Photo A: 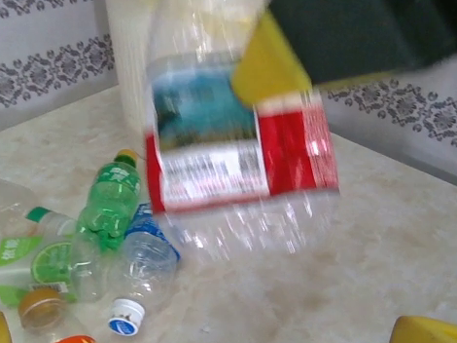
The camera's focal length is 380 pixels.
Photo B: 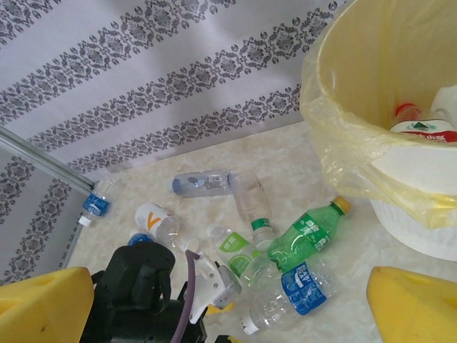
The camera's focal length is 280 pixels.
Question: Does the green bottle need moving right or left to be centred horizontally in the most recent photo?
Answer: left

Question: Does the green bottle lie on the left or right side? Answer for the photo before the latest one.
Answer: left

